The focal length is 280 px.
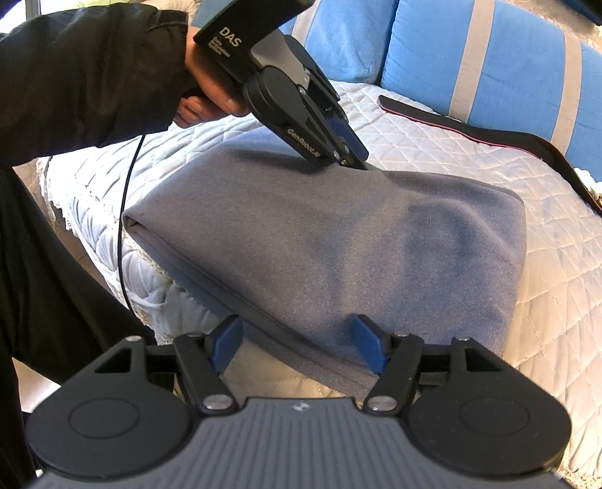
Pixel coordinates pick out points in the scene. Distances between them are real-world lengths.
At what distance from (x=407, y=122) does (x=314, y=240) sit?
37.9cm

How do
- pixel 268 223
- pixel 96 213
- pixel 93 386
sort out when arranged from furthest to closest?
pixel 96 213 > pixel 268 223 > pixel 93 386

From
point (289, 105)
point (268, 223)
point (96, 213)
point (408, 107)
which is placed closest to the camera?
point (289, 105)

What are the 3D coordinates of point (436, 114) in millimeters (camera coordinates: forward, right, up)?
(466, 279, 286)

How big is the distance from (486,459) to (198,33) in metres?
0.220

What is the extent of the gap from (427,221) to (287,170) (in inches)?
4.55

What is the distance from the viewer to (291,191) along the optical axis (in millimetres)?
206

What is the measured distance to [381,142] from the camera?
0.359 m

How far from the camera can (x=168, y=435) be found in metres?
0.043

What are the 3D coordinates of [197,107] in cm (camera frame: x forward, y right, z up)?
(19.0, -8.1, 11.8)

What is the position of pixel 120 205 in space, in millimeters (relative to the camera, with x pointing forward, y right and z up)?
(258, -196, 55)

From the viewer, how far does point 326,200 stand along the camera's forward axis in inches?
7.95

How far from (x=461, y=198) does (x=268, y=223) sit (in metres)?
0.149

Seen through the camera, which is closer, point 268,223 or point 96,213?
point 268,223

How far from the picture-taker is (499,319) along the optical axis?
0.379 ft

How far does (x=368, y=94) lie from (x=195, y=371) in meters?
0.577

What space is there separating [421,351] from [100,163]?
43.4cm

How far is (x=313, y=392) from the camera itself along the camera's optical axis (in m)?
0.166

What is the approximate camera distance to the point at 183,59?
0.156 m

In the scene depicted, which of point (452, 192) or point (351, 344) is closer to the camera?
point (351, 344)

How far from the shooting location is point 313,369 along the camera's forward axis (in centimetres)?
15.7

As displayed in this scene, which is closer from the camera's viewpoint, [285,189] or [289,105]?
[289,105]

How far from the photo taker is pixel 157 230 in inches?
7.03
